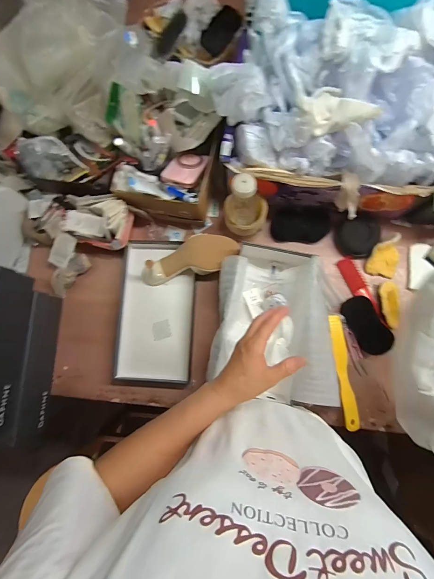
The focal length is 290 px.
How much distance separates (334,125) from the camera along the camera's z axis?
1.598 ft

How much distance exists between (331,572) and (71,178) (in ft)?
2.491

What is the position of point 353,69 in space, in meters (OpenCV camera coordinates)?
(0.217, -0.349, 0.466)

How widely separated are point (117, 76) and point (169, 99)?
0.145 meters

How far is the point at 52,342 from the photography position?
0.653 meters

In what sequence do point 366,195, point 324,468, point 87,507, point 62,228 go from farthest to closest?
1. point 62,228
2. point 366,195
3. point 324,468
4. point 87,507

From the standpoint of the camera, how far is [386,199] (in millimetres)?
560

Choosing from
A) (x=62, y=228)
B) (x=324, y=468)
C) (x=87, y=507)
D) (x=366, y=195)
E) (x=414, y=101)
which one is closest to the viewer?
(x=87, y=507)

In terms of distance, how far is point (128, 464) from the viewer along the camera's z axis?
33.7cm

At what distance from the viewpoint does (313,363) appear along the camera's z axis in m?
0.513

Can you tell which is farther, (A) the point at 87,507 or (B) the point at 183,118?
(B) the point at 183,118

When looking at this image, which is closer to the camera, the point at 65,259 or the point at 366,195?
the point at 366,195

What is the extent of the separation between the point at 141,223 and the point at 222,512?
24.09 inches

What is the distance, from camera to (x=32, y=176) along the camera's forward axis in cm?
65.1

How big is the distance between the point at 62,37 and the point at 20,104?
154mm

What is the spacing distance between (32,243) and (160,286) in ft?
1.122

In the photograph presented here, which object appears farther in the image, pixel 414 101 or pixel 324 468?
pixel 414 101

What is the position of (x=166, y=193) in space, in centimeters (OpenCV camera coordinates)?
(-10.3, -19.4, 59.9)

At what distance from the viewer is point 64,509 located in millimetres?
246

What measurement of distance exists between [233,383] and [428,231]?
0.593 m

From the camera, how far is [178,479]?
258mm

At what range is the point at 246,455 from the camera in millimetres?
301

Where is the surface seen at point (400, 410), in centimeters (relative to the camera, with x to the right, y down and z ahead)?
(34.1, 22.4, 52.0)
